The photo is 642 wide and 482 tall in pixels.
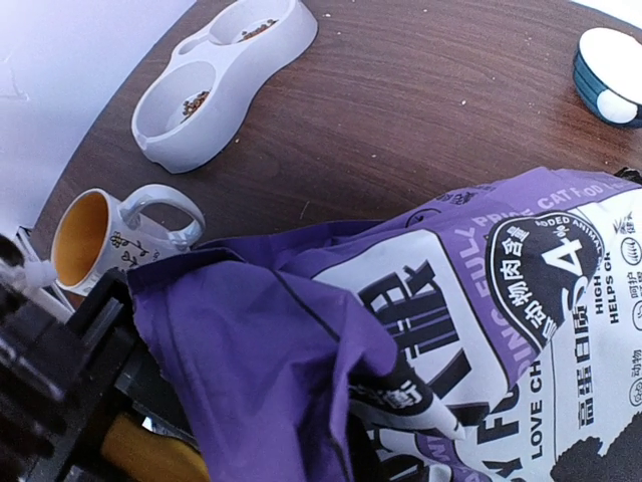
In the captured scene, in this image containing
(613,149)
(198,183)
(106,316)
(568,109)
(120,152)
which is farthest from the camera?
(120,152)

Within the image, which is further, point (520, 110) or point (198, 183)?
point (198, 183)

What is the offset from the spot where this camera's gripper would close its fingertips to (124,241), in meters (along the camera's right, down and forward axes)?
(-0.147, -0.053, 0.124)

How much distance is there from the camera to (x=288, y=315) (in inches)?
3.00

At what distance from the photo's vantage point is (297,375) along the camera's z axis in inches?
2.62

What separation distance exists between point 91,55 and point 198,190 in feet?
1.421

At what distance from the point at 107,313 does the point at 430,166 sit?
0.909 ft

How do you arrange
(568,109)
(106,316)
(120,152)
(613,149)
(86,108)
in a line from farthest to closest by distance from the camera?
(86,108), (120,152), (568,109), (613,149), (106,316)

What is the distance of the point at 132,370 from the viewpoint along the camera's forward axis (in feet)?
0.306

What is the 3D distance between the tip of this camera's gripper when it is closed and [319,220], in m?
0.227

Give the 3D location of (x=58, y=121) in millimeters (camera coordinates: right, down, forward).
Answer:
(-494, -218, 468)

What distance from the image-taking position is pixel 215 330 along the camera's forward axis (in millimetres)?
71

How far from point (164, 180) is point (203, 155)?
0.068 m

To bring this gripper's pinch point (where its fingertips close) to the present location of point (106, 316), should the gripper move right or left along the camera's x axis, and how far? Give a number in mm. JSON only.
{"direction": "left", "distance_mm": 77}

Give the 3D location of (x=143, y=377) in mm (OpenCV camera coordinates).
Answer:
(-59, 45, 93)

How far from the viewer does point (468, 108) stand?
306 millimetres

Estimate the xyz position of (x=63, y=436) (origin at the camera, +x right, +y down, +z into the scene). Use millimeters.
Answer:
(-78, 59, 68)

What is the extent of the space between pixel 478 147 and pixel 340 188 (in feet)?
0.452

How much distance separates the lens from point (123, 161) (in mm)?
428

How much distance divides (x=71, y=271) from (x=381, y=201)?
27.7cm

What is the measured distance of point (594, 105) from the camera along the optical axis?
0.239 m

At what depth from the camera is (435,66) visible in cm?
33.6

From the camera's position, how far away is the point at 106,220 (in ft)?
0.819

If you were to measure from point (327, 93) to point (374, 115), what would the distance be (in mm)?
67

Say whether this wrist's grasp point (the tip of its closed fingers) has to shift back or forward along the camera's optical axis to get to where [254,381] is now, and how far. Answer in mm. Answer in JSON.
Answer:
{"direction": "back", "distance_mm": 28}

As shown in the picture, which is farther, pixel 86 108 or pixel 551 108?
pixel 86 108

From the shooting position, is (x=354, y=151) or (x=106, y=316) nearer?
(x=106, y=316)
